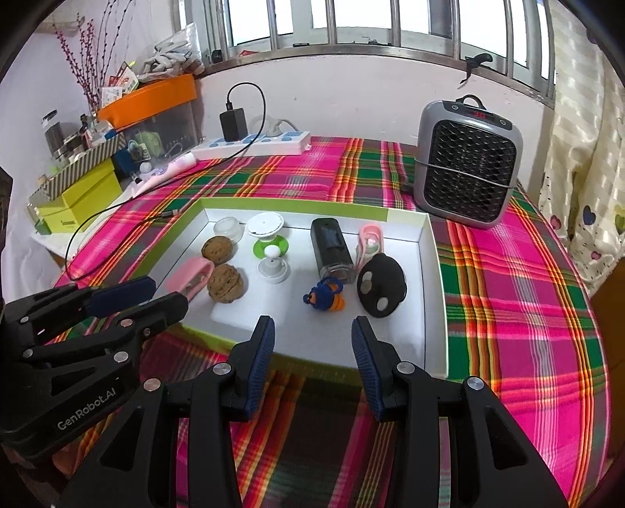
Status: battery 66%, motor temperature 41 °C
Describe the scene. Black gripper jaws reach toward a white tray with green edges, which holds walnuts and other small items on a bright plaid tablecloth. A grey heater stands behind it on the right, with boxes and cables on the left. A barred window and a patterned curtain are in the background.
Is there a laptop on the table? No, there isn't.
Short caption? Robot grippers over a tray of small objects
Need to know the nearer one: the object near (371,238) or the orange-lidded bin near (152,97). The object near (371,238)
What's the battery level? The battery is at 66%.
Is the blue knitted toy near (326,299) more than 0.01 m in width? Yes
